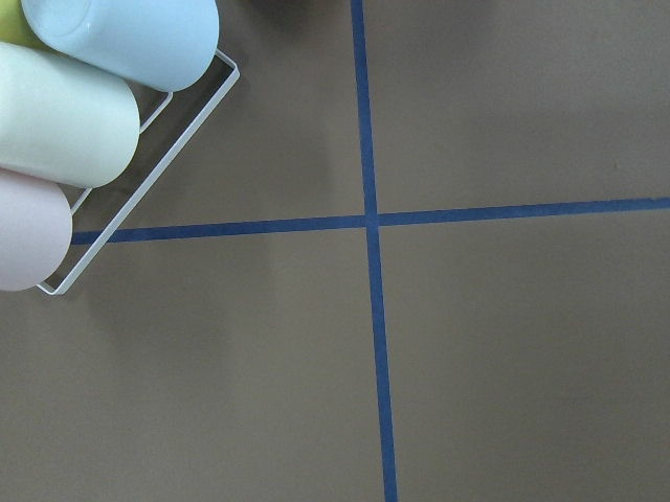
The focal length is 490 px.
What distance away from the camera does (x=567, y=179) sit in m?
0.400

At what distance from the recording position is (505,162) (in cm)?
39.9

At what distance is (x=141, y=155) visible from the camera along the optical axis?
385mm

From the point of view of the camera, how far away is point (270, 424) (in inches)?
14.93

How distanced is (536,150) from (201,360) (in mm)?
319

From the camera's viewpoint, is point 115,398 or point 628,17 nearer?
point 115,398

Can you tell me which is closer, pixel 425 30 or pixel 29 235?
pixel 29 235

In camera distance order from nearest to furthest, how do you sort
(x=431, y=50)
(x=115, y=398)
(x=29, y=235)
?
1. (x=29, y=235)
2. (x=115, y=398)
3. (x=431, y=50)

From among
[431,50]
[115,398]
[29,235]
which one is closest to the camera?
[29,235]

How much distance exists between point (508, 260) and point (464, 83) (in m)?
0.151

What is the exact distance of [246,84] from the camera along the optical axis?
1.295 ft

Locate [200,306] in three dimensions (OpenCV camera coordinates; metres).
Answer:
(-0.106, 0.042, 0.383)

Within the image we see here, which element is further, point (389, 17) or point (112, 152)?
point (389, 17)

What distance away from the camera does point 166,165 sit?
1.263 ft

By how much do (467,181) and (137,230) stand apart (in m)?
0.267

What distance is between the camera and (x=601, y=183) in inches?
15.77

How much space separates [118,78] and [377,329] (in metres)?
0.251

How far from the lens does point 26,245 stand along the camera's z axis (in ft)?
0.891

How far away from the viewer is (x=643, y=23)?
410mm

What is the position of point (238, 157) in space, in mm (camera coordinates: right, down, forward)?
(-78, -78, 391)

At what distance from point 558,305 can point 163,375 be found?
1.044 feet

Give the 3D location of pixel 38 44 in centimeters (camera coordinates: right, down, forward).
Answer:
(-15.6, -11.0, 25.4)

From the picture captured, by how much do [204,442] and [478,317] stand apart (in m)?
0.237
